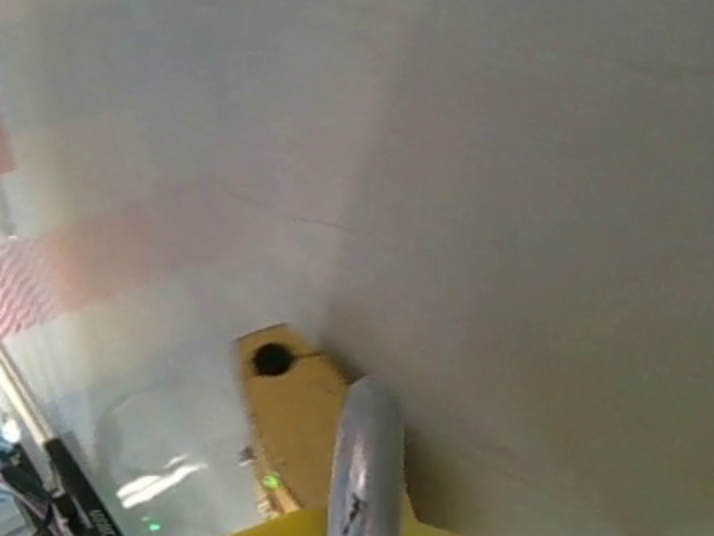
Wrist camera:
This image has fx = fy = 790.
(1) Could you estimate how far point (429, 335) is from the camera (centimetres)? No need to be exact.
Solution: about 11 centimetres
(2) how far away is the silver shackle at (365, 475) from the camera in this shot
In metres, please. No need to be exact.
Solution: about 0.07 metres
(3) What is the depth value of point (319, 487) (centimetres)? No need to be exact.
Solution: about 11 centimetres
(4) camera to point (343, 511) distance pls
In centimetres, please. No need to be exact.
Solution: about 7 centimetres
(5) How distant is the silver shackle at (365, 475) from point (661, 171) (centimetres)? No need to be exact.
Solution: about 4 centimetres
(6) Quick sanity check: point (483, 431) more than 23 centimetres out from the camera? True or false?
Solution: false
